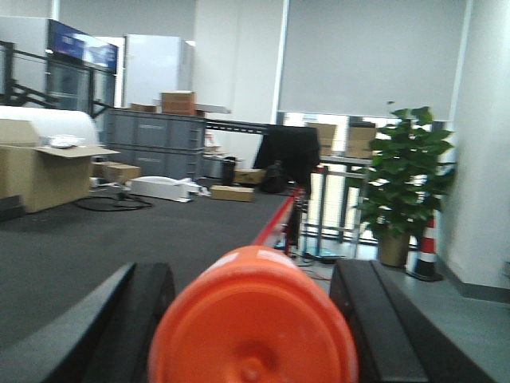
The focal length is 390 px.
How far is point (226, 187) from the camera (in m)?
2.163
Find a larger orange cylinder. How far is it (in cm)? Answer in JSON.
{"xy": [255, 336], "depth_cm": 8.8}
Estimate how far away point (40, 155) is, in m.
1.539
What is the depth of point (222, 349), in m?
0.088
